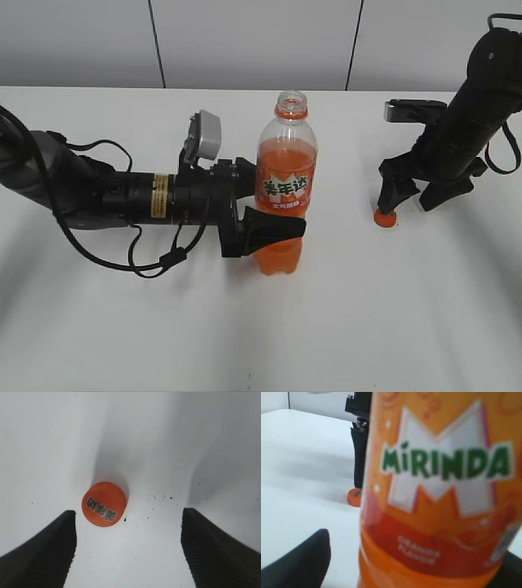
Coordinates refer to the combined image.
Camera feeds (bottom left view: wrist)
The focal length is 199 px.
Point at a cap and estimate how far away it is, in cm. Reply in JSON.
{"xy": [104, 503], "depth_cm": 12.1}
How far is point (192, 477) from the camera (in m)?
0.117
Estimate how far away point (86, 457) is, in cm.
12.7
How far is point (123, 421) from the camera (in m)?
0.115
